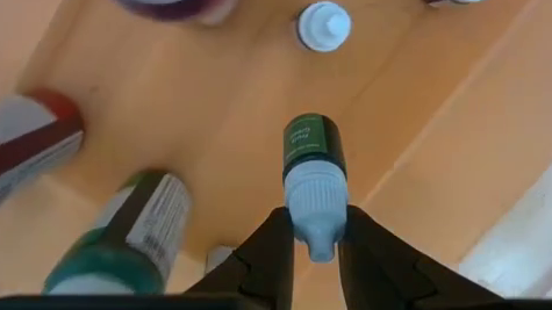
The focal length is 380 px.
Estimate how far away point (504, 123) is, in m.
0.19
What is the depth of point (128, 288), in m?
0.11
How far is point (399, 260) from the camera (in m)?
0.07
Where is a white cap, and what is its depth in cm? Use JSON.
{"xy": [324, 22], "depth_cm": 13.3}
